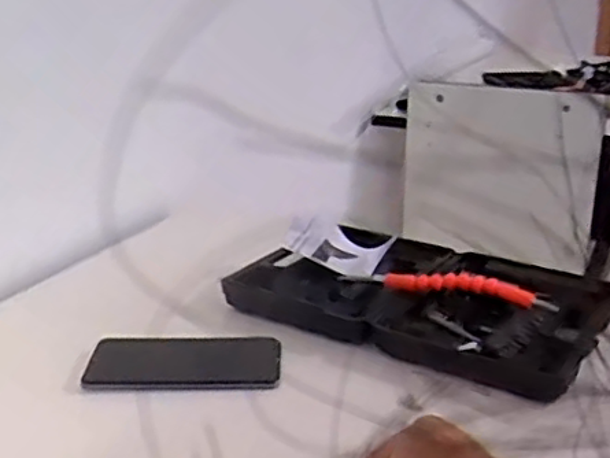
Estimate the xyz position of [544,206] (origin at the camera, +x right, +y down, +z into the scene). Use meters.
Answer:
(0.520, -0.049, 1.684)

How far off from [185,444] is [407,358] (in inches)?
7.97

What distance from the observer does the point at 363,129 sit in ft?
4.97

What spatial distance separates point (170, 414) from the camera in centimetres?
61.0

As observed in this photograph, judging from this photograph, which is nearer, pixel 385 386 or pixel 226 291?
pixel 385 386

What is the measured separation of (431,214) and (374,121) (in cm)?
23.6

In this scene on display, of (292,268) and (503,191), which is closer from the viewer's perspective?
(292,268)

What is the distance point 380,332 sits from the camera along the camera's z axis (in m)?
0.68

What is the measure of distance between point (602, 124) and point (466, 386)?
1070 mm

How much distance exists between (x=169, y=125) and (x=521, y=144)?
67.6cm

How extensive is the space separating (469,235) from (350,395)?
113.3cm

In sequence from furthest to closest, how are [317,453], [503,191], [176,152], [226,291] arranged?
[503,191] > [176,152] > [226,291] > [317,453]

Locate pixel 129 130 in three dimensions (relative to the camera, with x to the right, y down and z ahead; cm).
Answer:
(-32.1, -17.9, 141.5)

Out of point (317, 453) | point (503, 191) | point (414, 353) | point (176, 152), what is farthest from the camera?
point (503, 191)

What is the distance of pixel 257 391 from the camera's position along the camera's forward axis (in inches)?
24.35

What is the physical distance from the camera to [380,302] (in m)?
0.74

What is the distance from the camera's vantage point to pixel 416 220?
5.504 ft

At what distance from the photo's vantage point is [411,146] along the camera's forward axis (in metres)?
1.51

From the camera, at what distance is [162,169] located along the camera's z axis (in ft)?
4.91

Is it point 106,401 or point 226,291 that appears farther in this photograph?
point 226,291

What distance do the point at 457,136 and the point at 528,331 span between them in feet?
2.82

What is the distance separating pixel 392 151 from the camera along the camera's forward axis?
154.6 cm

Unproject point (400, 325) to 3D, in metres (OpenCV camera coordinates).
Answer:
(0.085, 0.086, 0.691)
